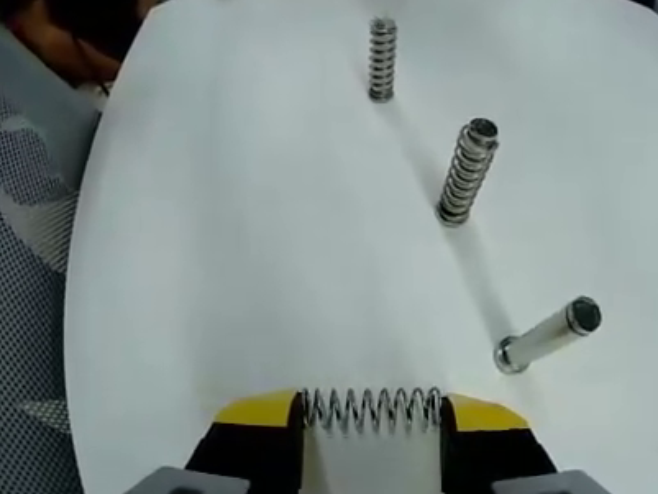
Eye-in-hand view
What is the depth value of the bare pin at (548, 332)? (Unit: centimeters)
9.2 centimeters
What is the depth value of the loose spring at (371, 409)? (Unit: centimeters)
12.4 centimeters
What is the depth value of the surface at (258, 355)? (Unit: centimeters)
13.8 centimeters
